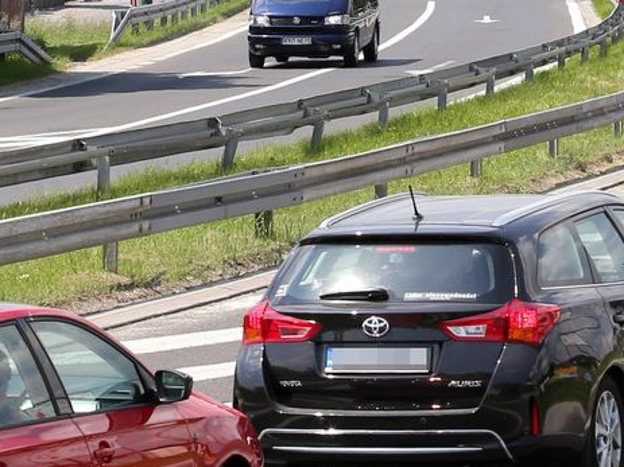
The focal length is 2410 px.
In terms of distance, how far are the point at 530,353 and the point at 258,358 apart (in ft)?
4.15

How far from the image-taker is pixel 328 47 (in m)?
44.4

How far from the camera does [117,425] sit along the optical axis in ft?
27.9

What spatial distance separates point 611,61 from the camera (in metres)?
39.8

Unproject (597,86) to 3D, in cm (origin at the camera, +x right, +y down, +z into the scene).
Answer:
(420, -216, 3529)

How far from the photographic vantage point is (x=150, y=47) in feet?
176

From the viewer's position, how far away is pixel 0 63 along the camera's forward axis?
44597 mm

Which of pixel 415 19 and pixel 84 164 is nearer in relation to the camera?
pixel 84 164

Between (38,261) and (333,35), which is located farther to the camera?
(333,35)

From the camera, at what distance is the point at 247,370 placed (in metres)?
10.9

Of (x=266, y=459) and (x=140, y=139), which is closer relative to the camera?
(x=266, y=459)

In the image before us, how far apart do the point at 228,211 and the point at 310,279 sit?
27.8 ft

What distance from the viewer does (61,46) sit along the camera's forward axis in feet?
174

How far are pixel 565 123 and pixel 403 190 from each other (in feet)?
12.3

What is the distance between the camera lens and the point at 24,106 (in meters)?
38.1

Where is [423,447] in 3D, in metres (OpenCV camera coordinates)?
(0.49, 0.93, 10.53)

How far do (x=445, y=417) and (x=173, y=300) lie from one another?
7571 millimetres

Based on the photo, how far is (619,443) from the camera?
1108 centimetres

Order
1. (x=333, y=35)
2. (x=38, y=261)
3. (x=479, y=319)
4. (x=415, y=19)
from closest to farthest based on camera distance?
(x=479, y=319) < (x=38, y=261) < (x=333, y=35) < (x=415, y=19)

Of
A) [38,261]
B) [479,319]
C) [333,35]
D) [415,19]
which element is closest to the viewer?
[479,319]

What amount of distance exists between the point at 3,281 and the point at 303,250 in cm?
706

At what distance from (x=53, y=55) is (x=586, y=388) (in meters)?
38.8

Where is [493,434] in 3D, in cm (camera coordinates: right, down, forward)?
(79, 87, 1044)
